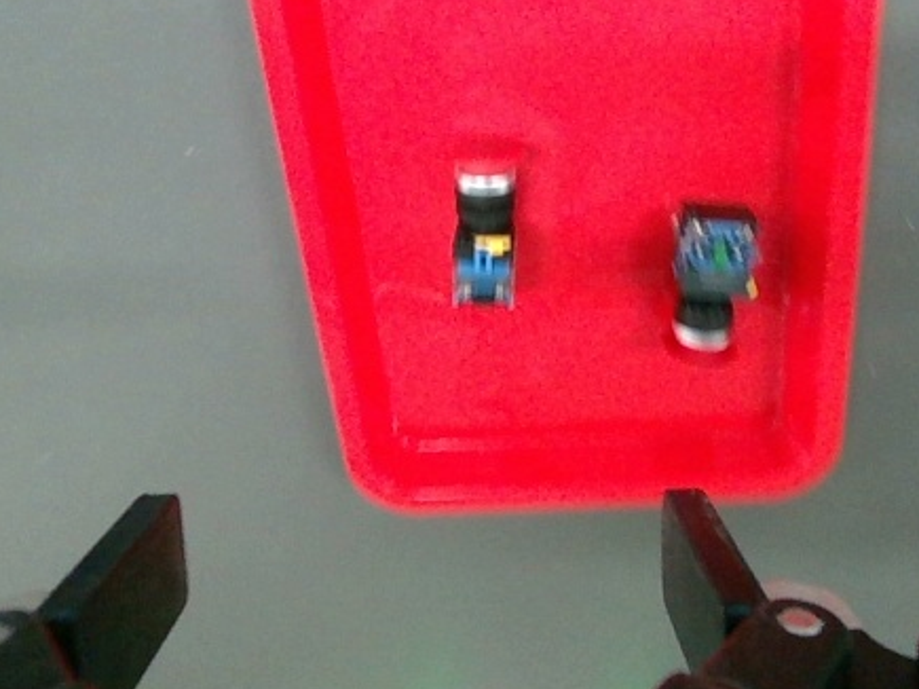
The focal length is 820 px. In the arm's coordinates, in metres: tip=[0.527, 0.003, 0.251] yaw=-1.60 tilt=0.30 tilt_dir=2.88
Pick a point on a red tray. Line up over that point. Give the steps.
Red tray: pixel (292, 142)
Going straight down, the gripper lands at: (489, 183)
Gap right in the image: about -0.093 m
Gap up in the image: about 0.018 m
Image right, in the arm's axes = (cos(yaw), sin(yaw)) = (cos(-1.60), sin(-1.60)) = (-0.029, -1.000)
Image up, in the arm's axes = (-sin(yaw), cos(yaw)) = (1.000, -0.029)
Move = gap right * image right + gap up * image up = -0.093 * (-0.029, -1.000) + 0.018 * (1.000, -0.029) = (0.021, 0.092) m
Target = tip + move = (0.527, 0.003) + (0.021, 0.092) = (0.548, 0.095) m
Distance to move = sqrt(0.021^2 + 0.092^2) = 0.094 m
Already lined up (within 0.02 m)? 0.094 >= 0.02, so no
